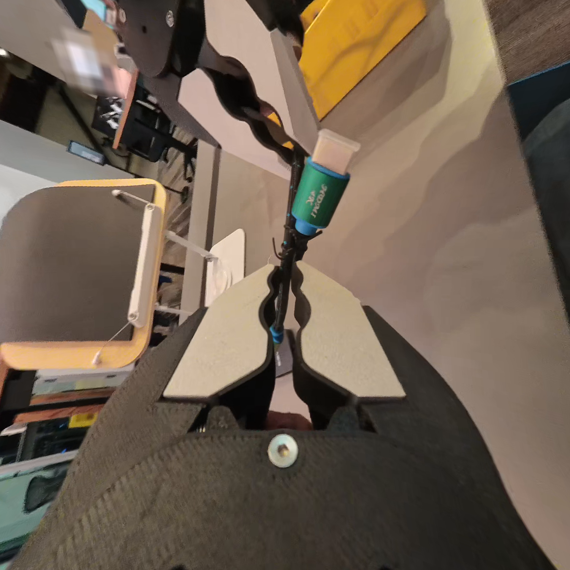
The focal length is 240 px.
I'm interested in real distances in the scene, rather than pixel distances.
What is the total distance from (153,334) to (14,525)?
4.243 m

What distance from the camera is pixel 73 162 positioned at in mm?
4936

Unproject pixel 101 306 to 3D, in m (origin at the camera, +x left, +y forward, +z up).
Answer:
(0.293, 0.382, -0.034)

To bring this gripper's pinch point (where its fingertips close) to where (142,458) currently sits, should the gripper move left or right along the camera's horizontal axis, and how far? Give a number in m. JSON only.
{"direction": "left", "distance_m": 0.030}

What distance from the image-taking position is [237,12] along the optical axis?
11.3 centimetres

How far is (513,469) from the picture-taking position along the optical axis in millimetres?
171

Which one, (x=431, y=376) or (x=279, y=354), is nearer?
(x=431, y=376)

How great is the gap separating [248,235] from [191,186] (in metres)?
3.146

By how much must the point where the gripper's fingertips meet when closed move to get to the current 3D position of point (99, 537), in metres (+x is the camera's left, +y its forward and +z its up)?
(0.030, -0.104, -0.051)

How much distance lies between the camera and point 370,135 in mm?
311

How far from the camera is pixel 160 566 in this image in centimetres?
3.6

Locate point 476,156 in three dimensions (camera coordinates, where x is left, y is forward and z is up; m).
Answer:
(-0.176, 0.221, 0.118)

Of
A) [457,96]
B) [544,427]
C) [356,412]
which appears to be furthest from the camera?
[457,96]

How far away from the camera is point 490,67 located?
0.224 meters

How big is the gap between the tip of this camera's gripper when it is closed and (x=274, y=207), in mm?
332

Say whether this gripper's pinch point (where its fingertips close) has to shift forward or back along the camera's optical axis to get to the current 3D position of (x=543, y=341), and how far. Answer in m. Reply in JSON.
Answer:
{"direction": "forward", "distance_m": 0.028}

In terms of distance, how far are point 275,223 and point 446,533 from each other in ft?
1.402

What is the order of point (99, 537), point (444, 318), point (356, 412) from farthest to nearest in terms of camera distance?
point (444, 318)
point (356, 412)
point (99, 537)

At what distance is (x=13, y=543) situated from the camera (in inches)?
136.20

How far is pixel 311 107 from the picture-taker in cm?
12.3

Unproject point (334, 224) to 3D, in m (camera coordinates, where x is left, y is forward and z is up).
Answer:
(-0.069, 0.333, 0.084)

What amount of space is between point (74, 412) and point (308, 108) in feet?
9.766

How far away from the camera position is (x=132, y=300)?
36.9 centimetres

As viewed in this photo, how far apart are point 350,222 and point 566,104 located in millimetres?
218

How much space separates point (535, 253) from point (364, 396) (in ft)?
0.700

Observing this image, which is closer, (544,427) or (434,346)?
(544,427)

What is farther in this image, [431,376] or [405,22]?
[405,22]
